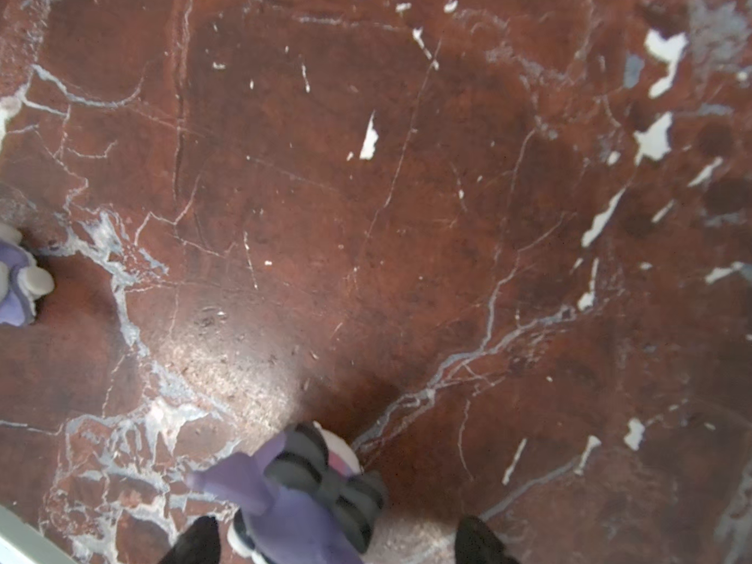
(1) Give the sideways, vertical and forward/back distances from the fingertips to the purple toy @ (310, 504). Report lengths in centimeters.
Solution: 0.4 centimetres to the left, 1.2 centimetres up, 0.1 centimetres back
